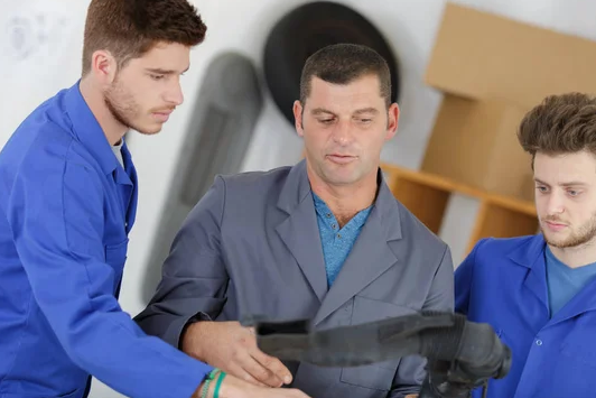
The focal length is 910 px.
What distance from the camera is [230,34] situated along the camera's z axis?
3.91 meters

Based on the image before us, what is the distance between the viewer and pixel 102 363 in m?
1.45

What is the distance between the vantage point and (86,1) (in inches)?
142

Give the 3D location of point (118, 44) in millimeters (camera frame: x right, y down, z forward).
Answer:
(-319, -275, 1608)

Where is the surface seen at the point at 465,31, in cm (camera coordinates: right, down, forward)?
(63, -63, 339)

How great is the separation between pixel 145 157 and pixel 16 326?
229cm

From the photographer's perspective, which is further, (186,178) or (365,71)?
(186,178)

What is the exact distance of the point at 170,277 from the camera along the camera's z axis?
69.2 inches

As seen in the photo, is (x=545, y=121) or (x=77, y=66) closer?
(x=545, y=121)

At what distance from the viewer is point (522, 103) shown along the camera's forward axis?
333 cm

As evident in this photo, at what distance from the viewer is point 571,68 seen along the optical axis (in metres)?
3.33

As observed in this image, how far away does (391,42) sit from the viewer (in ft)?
12.9

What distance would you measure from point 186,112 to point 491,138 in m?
1.29

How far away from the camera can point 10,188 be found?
1.54m

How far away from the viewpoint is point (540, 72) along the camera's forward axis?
333 cm

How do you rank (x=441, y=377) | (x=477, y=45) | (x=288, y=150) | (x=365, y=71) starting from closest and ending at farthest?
1. (x=441, y=377)
2. (x=365, y=71)
3. (x=477, y=45)
4. (x=288, y=150)

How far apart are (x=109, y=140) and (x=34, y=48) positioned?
6.83 ft

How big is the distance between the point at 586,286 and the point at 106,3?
1096mm

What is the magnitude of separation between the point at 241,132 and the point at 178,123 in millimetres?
272

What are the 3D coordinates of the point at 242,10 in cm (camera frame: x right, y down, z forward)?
(-24, -82, 392)

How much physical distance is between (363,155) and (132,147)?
219 centimetres

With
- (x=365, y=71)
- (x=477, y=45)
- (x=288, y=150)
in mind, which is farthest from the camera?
(x=288, y=150)

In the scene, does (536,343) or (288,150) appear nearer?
(536,343)
